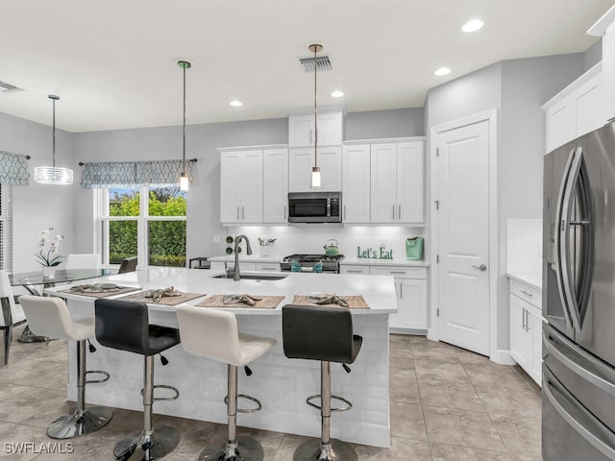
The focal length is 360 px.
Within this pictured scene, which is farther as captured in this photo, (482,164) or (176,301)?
(482,164)

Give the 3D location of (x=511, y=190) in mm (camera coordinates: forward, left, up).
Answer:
(3498, -1979, 387)

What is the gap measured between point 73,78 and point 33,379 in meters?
3.05

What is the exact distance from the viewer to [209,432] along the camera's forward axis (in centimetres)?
235

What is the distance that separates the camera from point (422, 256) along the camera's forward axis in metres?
4.71

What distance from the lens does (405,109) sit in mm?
4980

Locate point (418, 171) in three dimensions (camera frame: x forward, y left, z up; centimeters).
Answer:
(454, -140, 74)

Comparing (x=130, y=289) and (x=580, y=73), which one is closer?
(x=130, y=289)

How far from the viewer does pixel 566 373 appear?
1.64 metres

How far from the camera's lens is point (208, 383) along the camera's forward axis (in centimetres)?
247

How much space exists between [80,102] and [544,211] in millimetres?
5246

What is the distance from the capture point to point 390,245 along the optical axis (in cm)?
498

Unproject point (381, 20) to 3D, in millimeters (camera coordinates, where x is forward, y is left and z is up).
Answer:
(2830, -576, 1646)

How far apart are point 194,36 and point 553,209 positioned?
2936 mm

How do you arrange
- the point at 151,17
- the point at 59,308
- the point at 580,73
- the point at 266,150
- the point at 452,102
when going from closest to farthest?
the point at 59,308 < the point at 151,17 < the point at 580,73 < the point at 452,102 < the point at 266,150

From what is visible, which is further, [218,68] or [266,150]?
[266,150]

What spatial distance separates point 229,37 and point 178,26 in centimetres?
41

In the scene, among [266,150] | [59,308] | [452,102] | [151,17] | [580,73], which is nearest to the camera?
[59,308]

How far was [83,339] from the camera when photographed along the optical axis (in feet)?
7.45

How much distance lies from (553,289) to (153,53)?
3615 millimetres

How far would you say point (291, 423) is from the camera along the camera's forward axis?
7.59 feet

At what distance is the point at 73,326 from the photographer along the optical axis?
2.23m

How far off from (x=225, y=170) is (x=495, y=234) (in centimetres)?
359
